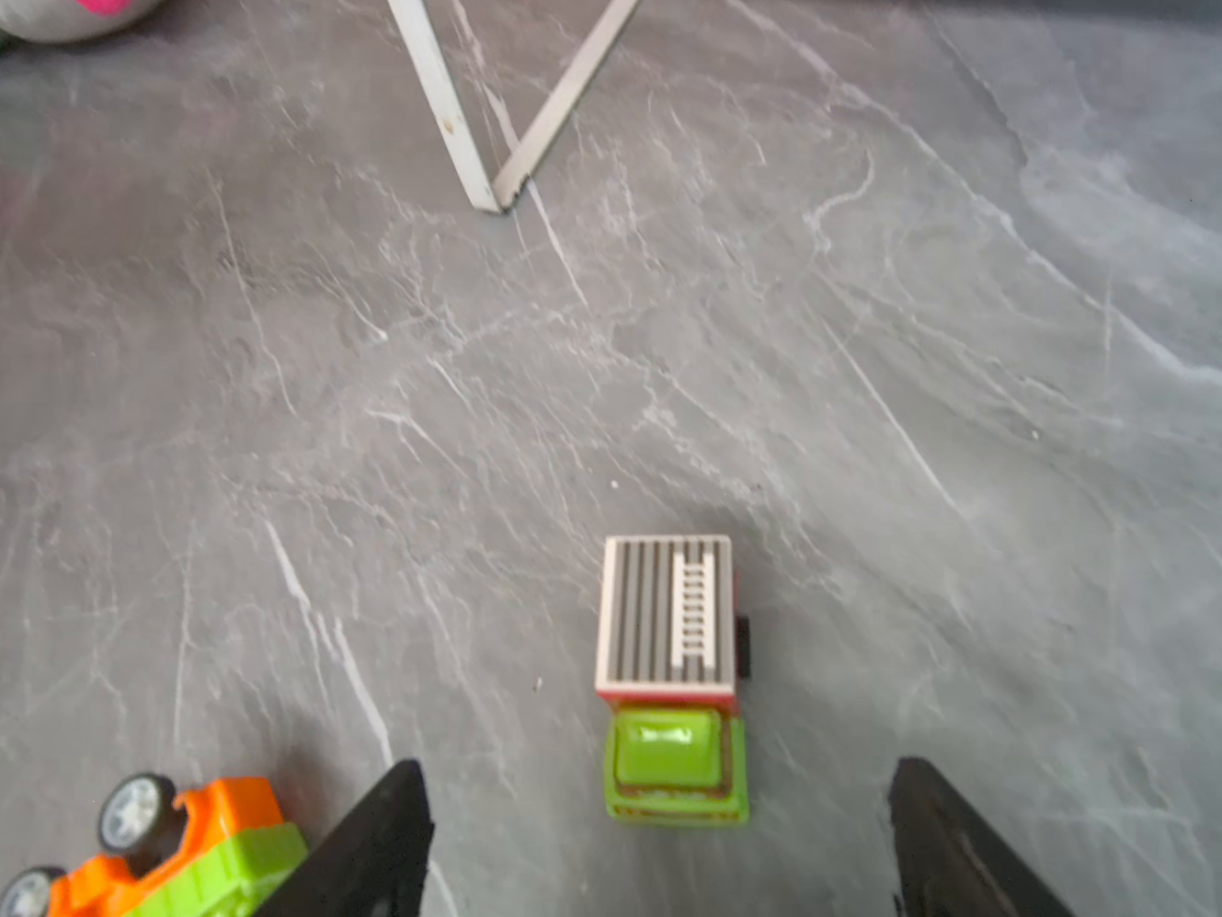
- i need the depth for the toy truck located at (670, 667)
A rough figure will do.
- about 117 mm
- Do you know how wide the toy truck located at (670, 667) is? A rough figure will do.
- about 27 mm
